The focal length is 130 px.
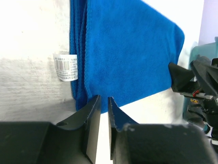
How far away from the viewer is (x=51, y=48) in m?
0.126

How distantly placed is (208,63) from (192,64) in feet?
0.909

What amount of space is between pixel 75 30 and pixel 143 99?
19.4 cm

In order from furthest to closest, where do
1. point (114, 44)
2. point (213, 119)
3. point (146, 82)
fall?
point (213, 119), point (146, 82), point (114, 44)

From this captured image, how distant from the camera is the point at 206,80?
0.871 feet

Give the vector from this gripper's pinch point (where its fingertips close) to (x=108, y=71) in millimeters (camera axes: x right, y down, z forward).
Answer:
(5, -31, 18)

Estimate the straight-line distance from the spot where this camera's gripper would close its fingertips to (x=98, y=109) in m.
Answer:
0.014

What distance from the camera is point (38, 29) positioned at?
0.378 feet

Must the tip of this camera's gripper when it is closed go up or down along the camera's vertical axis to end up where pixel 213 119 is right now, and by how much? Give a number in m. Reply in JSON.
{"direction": "down", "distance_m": 0.071}

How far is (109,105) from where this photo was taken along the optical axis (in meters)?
0.112

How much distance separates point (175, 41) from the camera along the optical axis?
1.061 ft

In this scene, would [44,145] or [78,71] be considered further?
[78,71]

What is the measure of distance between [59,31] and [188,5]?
19.22 inches

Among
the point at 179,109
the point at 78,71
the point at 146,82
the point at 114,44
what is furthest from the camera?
the point at 179,109

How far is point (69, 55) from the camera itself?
128mm

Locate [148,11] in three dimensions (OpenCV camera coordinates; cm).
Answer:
(6.3, -11.3, 20.8)

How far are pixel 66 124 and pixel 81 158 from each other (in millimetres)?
20

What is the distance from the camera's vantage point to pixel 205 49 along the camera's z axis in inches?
19.00

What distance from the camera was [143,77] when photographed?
233mm

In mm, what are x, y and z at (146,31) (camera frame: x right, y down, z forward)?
(63, -85, 218)

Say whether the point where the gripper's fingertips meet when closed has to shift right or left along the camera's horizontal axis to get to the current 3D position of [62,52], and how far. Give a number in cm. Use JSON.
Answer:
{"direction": "left", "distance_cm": 4.1}

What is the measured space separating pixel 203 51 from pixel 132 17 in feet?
1.439

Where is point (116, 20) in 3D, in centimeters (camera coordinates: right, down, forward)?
(1.1, -7.8, 16.5)

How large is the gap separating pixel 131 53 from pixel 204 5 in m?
0.709

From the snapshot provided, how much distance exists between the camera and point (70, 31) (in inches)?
5.41

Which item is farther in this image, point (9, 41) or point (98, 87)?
point (98, 87)

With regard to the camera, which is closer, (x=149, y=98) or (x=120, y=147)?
(x=120, y=147)
